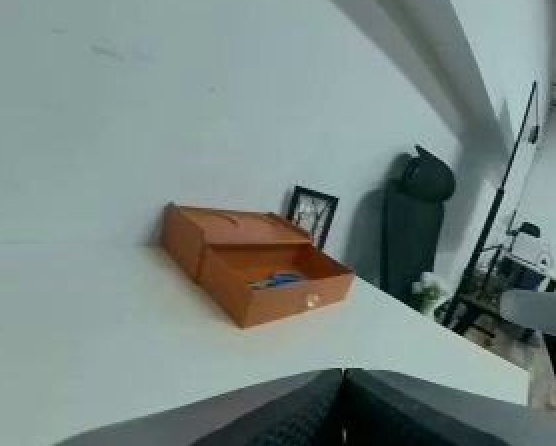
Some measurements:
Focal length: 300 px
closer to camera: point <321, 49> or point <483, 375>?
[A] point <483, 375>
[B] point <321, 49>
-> A
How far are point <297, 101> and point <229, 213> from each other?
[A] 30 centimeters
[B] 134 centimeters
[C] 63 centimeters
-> A
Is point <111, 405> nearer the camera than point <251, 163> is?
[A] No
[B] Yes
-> B
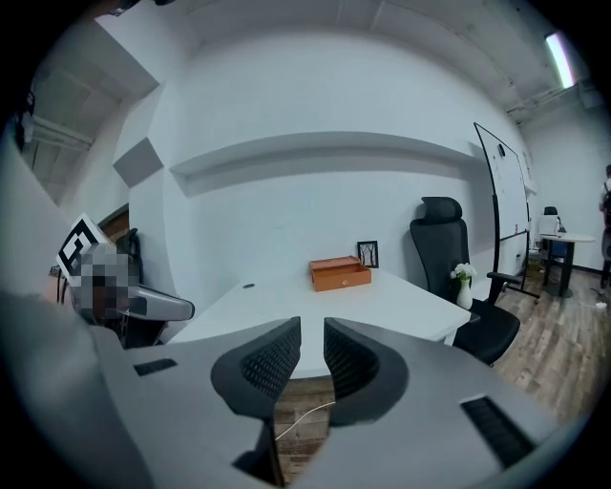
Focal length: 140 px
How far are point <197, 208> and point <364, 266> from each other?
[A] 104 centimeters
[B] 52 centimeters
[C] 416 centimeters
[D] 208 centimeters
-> A
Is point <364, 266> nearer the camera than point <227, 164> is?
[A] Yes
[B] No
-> A
